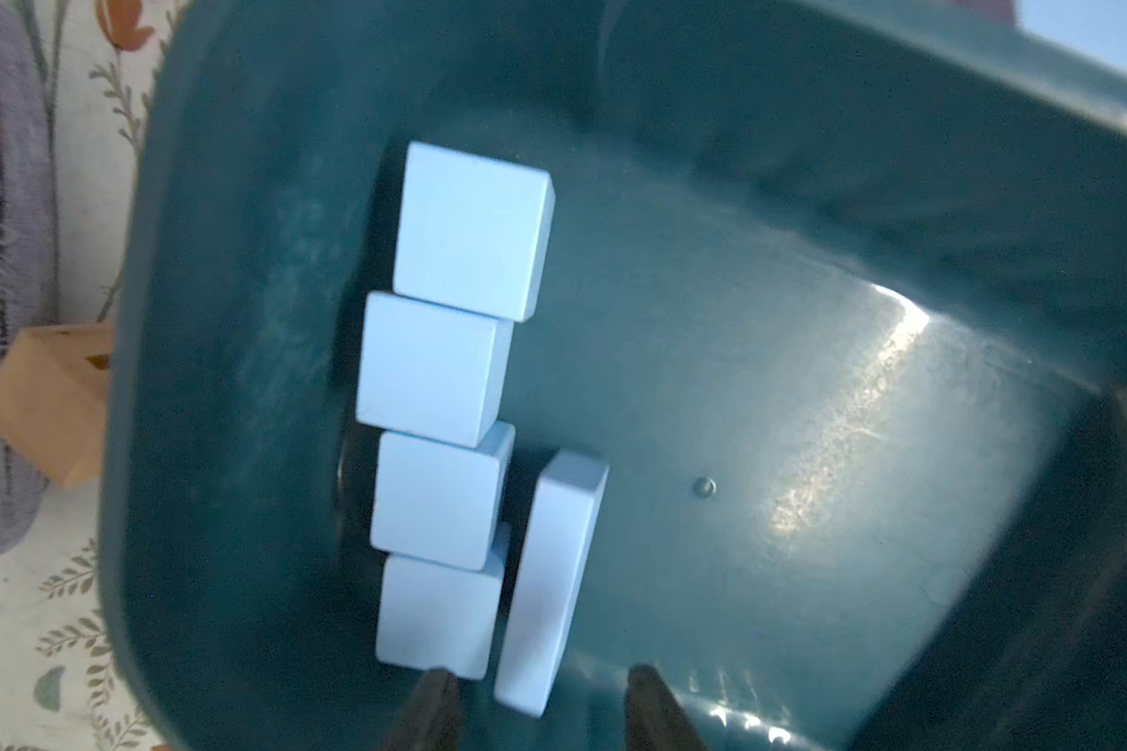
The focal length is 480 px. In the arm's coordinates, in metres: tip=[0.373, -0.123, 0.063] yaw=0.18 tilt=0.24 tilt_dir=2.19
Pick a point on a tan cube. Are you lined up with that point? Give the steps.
Tan cube: at (44, 401)
Spot straight below the gripper: (564, 601)
Error right in the picture: about -0.127 m
Error up in the picture: about 0.049 m
Picture right, in the arm's axes = (cos(yaw), sin(yaw)) = (cos(0.18), sin(0.18)) = (0.984, 0.179)
Picture up, in the arm's axes = (-sin(yaw), cos(yaw)) = (-0.179, 0.984)
Move = error right * picture right + error up * picture up = -0.127 * (0.984, 0.179) + 0.049 * (-0.179, 0.984) = (-0.134, 0.025) m
Target = tip + move = (0.373, -0.123) + (-0.134, 0.025) = (0.239, -0.098) m
Length of the move = sqrt((-0.134)^2 + 0.025^2) = 0.136 m
Lined up (within 0.02 m)? 0.136 >= 0.02, so no
